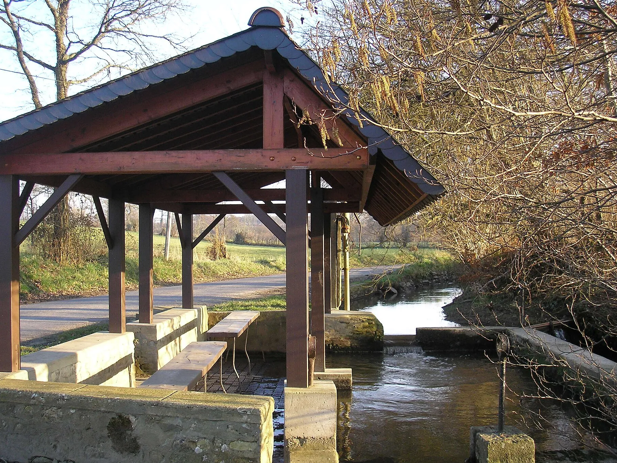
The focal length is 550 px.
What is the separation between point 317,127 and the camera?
18.2ft

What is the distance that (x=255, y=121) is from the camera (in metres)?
6.44

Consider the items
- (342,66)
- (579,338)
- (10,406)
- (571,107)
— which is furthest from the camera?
(579,338)

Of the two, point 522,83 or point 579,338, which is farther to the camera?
point 579,338

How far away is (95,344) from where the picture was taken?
20.9ft

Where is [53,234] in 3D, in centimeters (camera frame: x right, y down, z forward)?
(-804, 9, 1713)

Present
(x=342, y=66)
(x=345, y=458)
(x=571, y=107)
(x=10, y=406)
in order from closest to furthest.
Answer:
(x=571, y=107)
(x=10, y=406)
(x=345, y=458)
(x=342, y=66)

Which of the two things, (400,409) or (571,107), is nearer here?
(571,107)

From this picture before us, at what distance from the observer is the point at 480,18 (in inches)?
152

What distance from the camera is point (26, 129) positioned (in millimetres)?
4661

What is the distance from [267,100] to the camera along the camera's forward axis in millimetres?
4780

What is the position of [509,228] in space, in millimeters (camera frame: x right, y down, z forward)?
(2441, -40, 6712)

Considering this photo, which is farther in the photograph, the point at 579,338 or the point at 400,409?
the point at 579,338

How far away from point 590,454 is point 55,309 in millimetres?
11431

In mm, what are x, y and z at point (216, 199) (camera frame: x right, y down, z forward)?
(-1404, -484, 8346)

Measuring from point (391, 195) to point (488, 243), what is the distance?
11.5 ft

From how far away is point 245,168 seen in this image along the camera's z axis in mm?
4814

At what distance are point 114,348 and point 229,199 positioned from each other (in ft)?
9.37

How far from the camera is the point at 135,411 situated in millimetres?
4017

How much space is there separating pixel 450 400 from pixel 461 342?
11.1 feet

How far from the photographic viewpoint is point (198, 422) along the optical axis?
3887 millimetres

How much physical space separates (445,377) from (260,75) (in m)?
6.37

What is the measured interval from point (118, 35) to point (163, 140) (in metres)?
13.3
